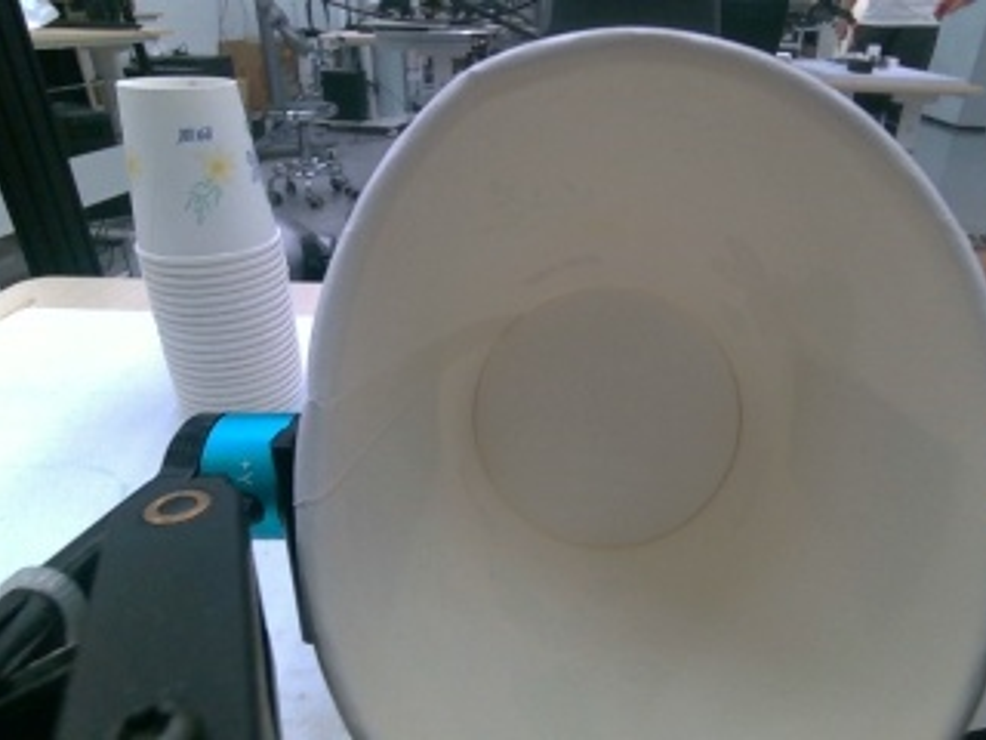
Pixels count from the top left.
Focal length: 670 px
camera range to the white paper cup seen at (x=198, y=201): 325 mm
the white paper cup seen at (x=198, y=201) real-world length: 82 mm
